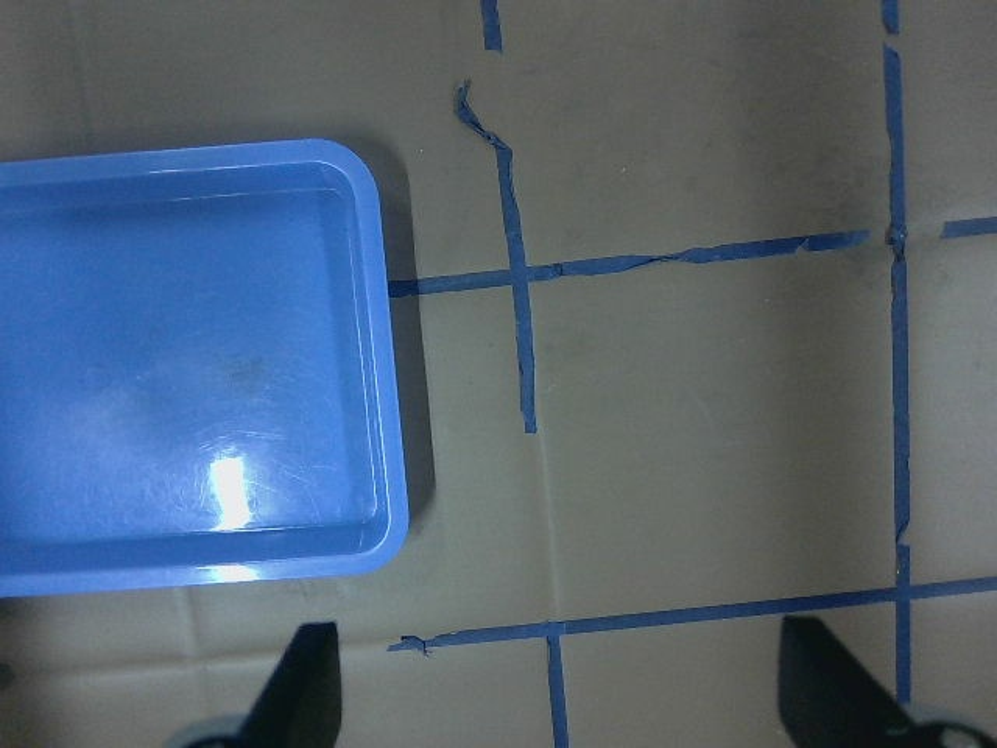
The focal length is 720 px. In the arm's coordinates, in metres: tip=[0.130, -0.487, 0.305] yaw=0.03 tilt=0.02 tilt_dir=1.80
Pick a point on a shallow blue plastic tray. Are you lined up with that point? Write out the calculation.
Shallow blue plastic tray: pixel (198, 393)
Where the gripper would land: (523, 418)
Error right in the picture ~ -0.209 m
Error up in the picture ~ 0.020 m
Picture right, in the arm's axes = (cos(yaw), sin(yaw)) = (cos(0.03), sin(0.03)) = (1.000, 0.030)
Picture up, in the arm's axes = (-sin(yaw), cos(yaw)) = (-0.030, 1.000)
Move = error right * picture right + error up * picture up = -0.209 * (1.000, 0.030) + 0.020 * (-0.030, 1.000) = (-0.210, 0.014) m
Goal = tip + move = (0.130, -0.487) + (-0.210, 0.014) = (-0.080, -0.473) m
Length of the move = sqrt((-0.210)**2 + 0.014**2) = 0.210 m
Lined up (within 0.02 m)? 0.210 >= 0.02, so no
